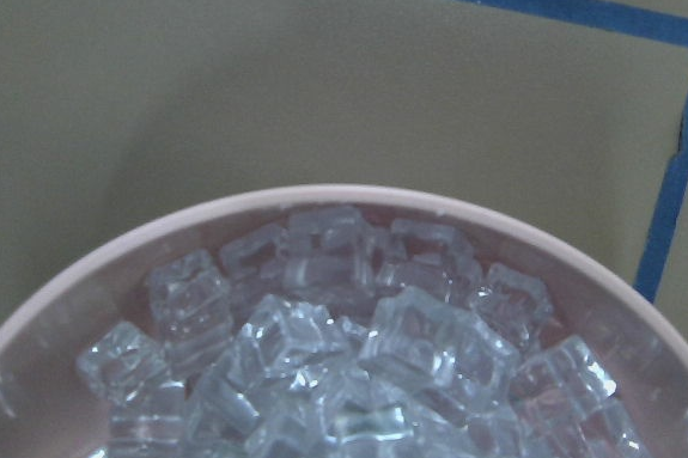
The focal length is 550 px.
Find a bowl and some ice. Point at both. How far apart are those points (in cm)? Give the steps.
Bowl: at (38, 421), depth ≈ 15.6 cm
Ice: at (190, 305), depth ≈ 16.9 cm
Gap in the image plane ≈ 5.0 cm
Depth gap = 16.9 − 15.6 = 1.3 cm
Distance = √(gap in the image plane² + depth gap²) = √(5.0² + 1.3²) = 5.2 cm
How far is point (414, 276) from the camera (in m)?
0.165
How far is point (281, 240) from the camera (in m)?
0.170
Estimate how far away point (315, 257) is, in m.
0.167
